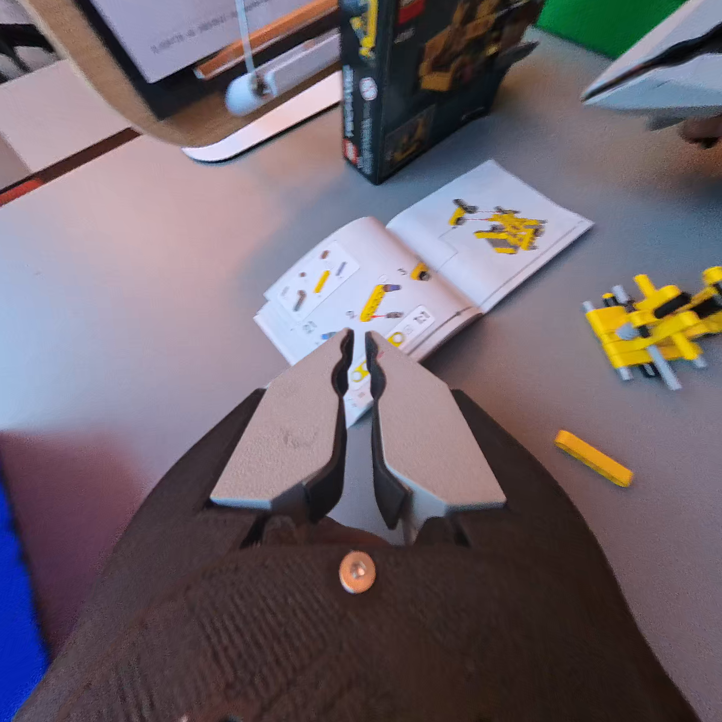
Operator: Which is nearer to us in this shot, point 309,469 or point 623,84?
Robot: Point 309,469.
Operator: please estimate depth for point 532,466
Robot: 7.2 cm.
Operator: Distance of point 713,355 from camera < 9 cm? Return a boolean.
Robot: False
